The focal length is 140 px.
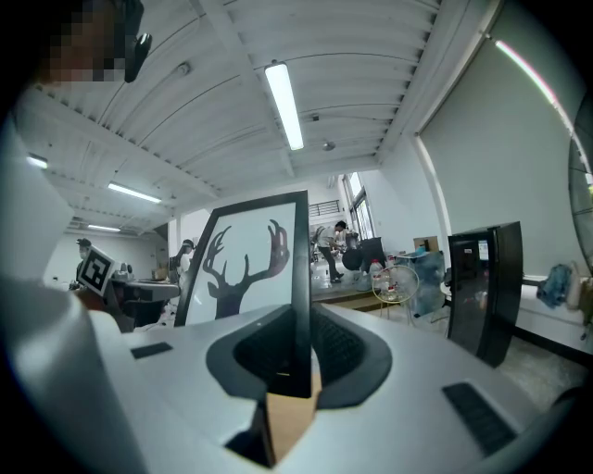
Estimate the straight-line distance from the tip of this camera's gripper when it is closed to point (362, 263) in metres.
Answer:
3.274

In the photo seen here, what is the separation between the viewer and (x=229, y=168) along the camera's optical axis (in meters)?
2.431

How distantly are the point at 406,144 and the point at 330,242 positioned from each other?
2.339m

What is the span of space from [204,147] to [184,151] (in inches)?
13.45

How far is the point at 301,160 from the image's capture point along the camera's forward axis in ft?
8.688

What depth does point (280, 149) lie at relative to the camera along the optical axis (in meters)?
1.979

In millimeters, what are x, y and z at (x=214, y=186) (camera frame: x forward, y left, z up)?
(2919, 2097, 1165)

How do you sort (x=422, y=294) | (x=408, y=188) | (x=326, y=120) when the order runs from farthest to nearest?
1. (x=408, y=188)
2. (x=326, y=120)
3. (x=422, y=294)

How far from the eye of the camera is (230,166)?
2.365m

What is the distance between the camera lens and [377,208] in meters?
3.454

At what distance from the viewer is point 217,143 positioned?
172.0 cm

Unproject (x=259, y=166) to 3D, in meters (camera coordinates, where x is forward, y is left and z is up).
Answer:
(2.592, 0.854, 1.399)

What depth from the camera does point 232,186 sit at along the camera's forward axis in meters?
3.091

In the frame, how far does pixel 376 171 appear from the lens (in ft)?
9.953

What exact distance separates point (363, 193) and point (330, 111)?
3857mm

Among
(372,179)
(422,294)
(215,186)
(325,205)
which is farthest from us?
(325,205)

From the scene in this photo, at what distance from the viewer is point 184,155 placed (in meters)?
1.721

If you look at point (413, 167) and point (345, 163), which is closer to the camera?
point (413, 167)

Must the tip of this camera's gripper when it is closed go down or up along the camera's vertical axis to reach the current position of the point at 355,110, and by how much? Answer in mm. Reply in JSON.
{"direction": "up", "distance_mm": 1838}

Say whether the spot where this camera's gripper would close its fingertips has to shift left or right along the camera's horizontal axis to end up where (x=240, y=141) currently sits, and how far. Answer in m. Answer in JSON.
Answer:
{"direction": "left", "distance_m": 0.950}

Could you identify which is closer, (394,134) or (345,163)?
(394,134)

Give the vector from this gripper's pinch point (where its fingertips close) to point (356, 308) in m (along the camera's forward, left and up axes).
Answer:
(1.890, -0.874, -1.129)

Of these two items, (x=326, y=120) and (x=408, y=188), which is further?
(x=408, y=188)

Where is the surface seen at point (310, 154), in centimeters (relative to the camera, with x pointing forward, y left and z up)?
(247.8, -17.1, 157.3)

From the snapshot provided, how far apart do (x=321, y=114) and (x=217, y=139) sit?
1564 millimetres

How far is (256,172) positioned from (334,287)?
300.6 centimetres

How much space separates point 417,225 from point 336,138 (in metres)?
2.038
